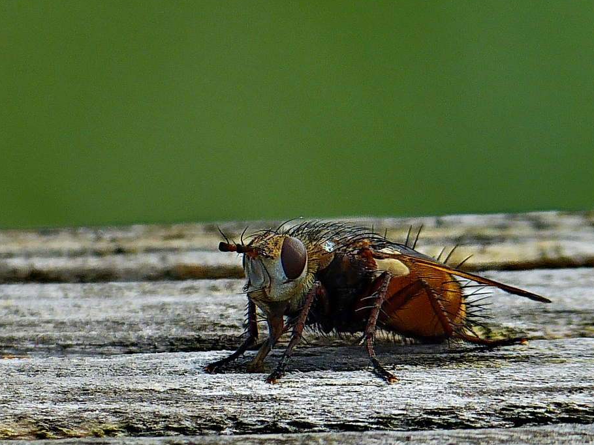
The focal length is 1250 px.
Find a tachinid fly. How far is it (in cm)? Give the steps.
Position in the image: (350, 291)
Opposite edges: (245, 286), (547, 303)
Size in pixels = sqrt((547 - 245)^2 + (303 - 286)^2) = 302 px
Real size ≈ 1.2 cm
Distance from the camera = focal length * real size / size in pixels = 1250 * 1.2 / 302 = 5.0 cm
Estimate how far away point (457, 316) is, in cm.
4.9
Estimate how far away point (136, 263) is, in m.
0.052
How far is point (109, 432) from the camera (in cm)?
3.8
